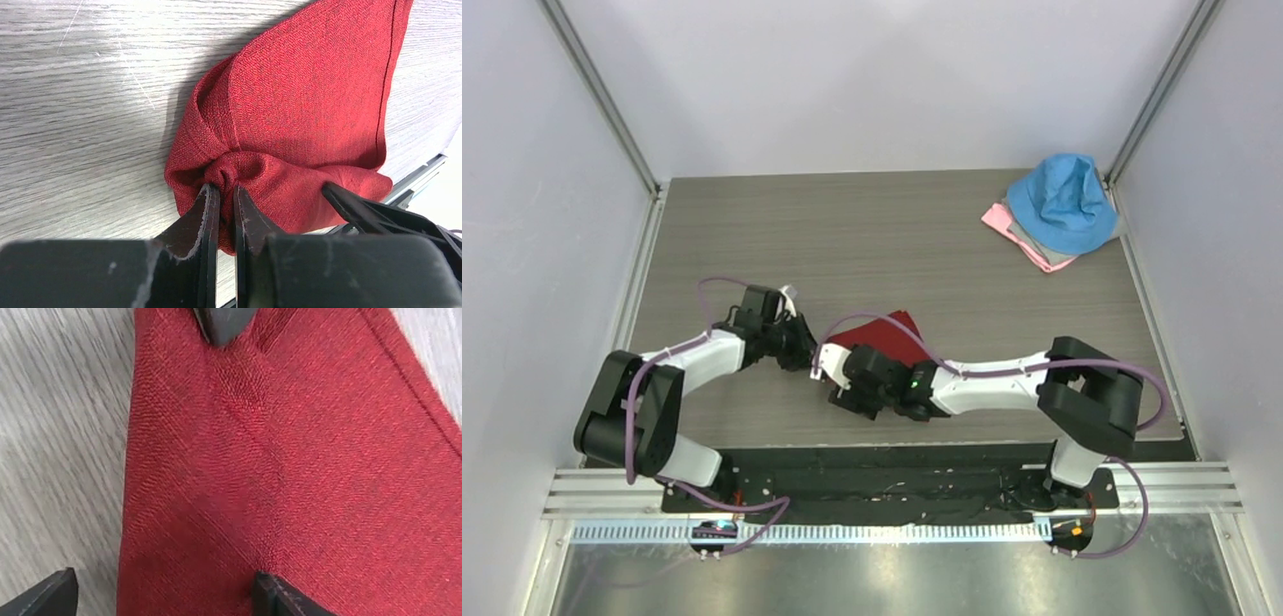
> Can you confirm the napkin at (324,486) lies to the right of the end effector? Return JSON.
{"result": true}
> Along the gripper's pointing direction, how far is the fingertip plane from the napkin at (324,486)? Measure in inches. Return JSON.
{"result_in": 1.9}
